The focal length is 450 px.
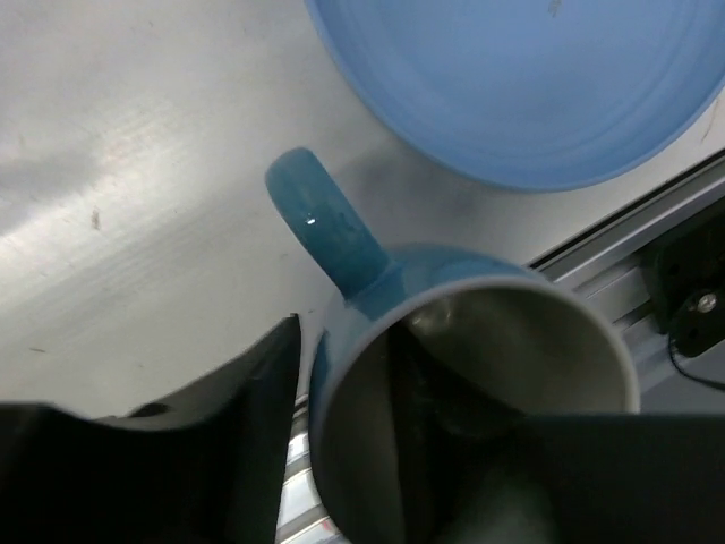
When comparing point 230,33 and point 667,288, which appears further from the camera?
point 667,288

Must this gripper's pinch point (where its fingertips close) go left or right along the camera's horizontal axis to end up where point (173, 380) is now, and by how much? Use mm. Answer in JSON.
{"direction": "left", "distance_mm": 75}

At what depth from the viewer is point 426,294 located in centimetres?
10.5

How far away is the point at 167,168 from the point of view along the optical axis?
0.569 ft

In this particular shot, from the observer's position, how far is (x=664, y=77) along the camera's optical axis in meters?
0.195

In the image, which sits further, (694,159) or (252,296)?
(694,159)

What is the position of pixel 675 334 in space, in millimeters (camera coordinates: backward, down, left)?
(-231, 32, -166)

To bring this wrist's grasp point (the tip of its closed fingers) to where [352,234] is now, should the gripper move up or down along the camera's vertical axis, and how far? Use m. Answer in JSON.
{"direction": "up", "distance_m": 0.028}

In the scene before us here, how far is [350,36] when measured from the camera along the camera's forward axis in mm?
165

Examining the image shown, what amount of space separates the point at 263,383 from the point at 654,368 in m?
0.240

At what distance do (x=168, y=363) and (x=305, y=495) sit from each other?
94 millimetres

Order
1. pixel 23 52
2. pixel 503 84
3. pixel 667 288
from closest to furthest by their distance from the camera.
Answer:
pixel 23 52 → pixel 503 84 → pixel 667 288

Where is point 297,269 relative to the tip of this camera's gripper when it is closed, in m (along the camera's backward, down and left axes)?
(-0.043, -0.020, 0.022)

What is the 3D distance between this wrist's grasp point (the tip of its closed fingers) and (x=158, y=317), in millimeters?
87

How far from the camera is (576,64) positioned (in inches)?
7.59

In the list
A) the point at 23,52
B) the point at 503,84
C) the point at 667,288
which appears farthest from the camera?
the point at 667,288

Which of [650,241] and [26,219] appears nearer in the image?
[26,219]

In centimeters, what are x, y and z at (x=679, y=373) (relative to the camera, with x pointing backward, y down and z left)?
(-24.9, 5.6, -18.1)

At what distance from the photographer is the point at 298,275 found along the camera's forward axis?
0.193 m

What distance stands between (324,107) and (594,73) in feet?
0.397

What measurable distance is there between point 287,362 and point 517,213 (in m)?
0.139

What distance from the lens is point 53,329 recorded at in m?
0.177

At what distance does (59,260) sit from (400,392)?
0.488ft

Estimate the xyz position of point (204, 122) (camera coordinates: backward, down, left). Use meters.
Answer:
(-0.173, -0.059, 0.061)

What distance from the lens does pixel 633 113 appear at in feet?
0.643

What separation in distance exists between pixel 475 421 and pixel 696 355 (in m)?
0.237

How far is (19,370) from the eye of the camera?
17.8 cm
